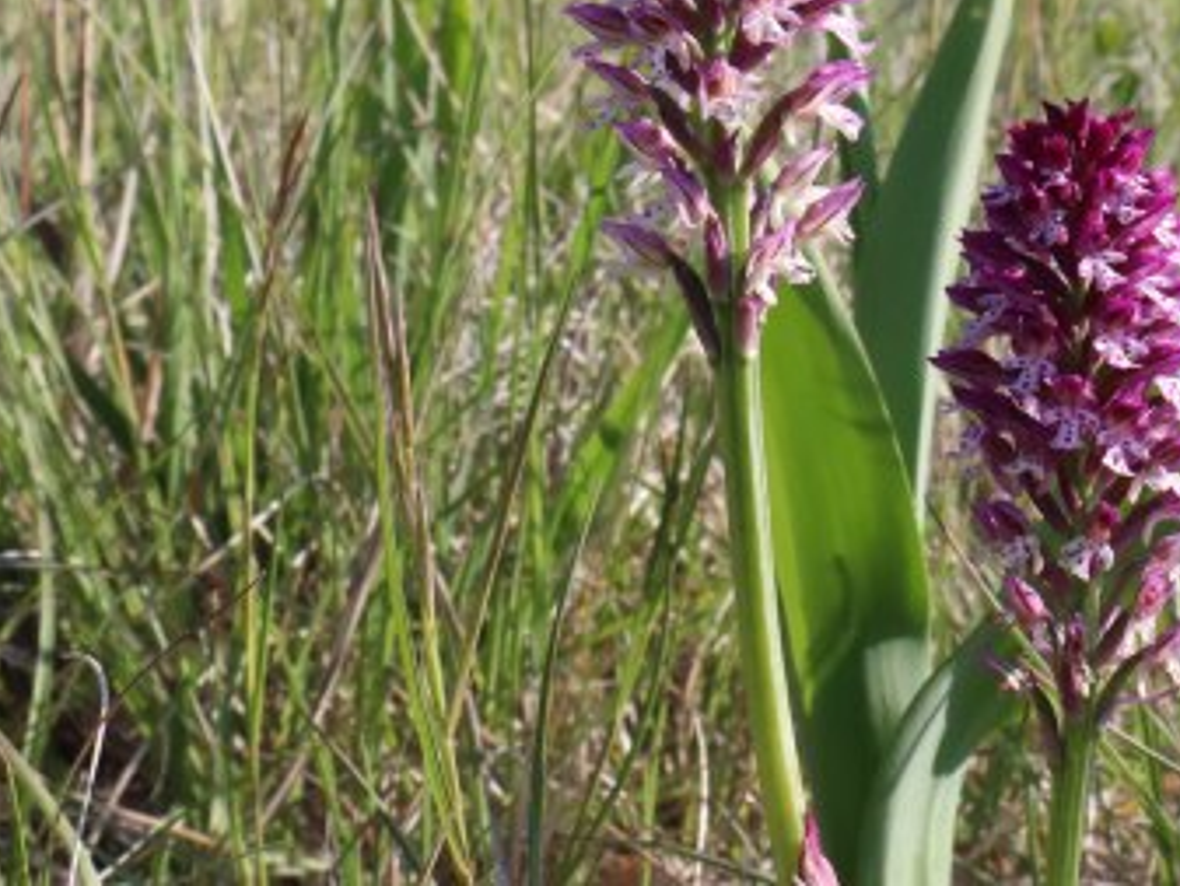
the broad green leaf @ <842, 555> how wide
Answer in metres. 0.018 m
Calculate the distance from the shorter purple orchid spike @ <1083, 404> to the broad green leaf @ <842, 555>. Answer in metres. 0.048 m
